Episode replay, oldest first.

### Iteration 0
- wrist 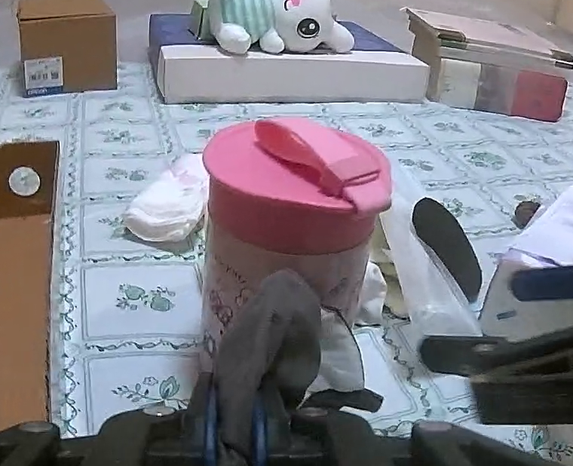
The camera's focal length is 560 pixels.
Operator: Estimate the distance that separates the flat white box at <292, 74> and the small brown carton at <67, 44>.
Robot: 28.4 centimeters
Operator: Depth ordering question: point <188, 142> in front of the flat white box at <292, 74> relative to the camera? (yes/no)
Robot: Yes.
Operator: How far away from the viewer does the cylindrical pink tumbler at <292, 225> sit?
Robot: It's about 23.9 centimeters away.

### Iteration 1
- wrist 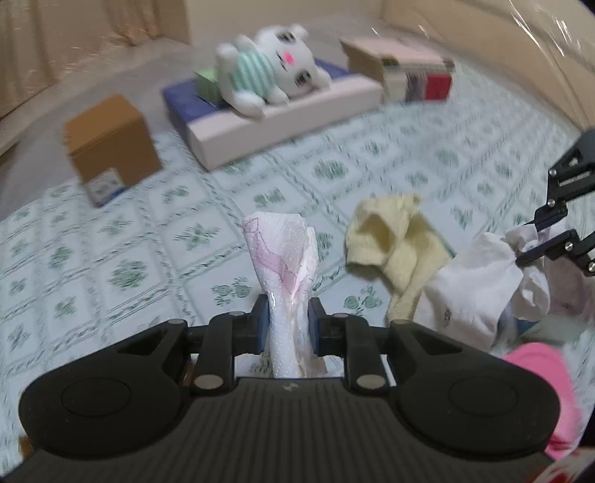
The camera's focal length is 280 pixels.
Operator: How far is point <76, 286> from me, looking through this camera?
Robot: Close to 26.4 centimeters.
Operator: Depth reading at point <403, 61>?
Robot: That's 45.9 centimeters.
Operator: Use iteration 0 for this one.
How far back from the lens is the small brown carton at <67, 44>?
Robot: Approximately 63.0 centimeters.
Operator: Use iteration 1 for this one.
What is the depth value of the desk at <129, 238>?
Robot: Close to 31.2 centimeters.
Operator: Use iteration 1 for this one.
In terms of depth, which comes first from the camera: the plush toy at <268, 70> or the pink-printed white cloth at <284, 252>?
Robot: The pink-printed white cloth.
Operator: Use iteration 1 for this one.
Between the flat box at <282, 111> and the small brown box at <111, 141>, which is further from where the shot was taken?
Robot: The flat box is deeper.
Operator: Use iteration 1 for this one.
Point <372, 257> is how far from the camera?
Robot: It's 26.0 centimeters away.
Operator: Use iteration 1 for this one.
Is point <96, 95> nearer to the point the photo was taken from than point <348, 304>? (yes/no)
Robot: No.
